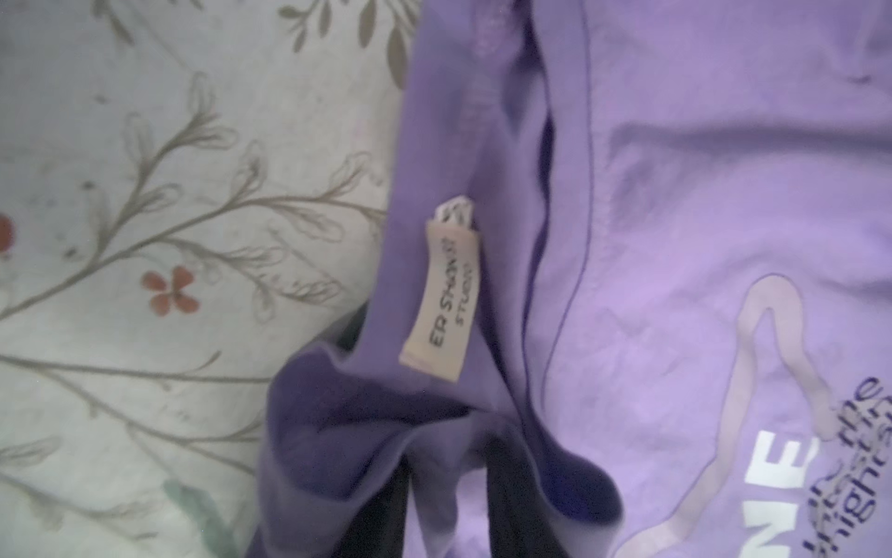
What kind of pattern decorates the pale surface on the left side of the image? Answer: Leafy branches and small flowers
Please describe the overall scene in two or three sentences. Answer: A purple garment lies on a pale fabric surface, with part of it folded and bunched so that a sewn-in label is exposed. White and dark lettering and a pale curved outline are printed on the garment at the right. Dark shapes, possibly the tips of a gripper, appear at the bottom edge of the image.
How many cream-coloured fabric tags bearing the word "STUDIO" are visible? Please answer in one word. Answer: One
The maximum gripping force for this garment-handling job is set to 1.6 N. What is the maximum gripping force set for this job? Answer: The maximum gripping force is set to 1.6 N.
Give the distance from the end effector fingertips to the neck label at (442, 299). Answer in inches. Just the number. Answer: 1.9
